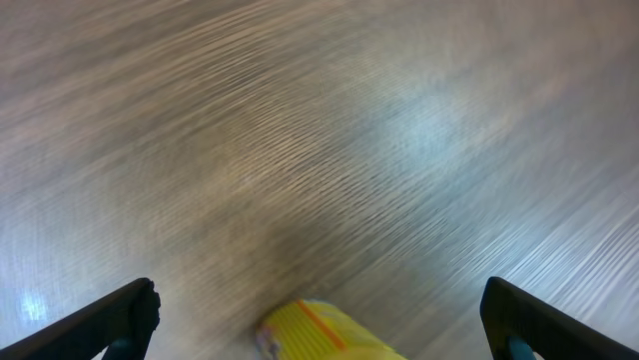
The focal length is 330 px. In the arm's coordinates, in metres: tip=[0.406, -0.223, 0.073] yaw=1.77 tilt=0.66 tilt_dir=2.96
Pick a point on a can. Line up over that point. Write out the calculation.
Can: at (307, 331)
Where the gripper would land: (273, 264)
Error right in the image ≈ 0.011 m
Error up in the image ≈ -0.027 m
Image right, in the arm's axes = (cos(yaw), sin(yaw)) = (cos(1.77), sin(1.77)) = (-0.198, 0.980)
Image up, in the arm's axes = (-sin(yaw), cos(yaw)) = (-0.980, -0.198)
Move = error right * image right + error up * image up = 0.011 * (-0.198, 0.980) + (-0.027) * (-0.980, -0.198) = (0.024, 0.016) m
Target = tip + move = (0.406, -0.223) + (0.024, 0.016) = (0.430, -0.207) m
Length of the move = sqrt(0.024^2 + 0.016^2) = 0.029 m
Lined up before the move (within 0.02 m)? 0.029 >= 0.02, so no
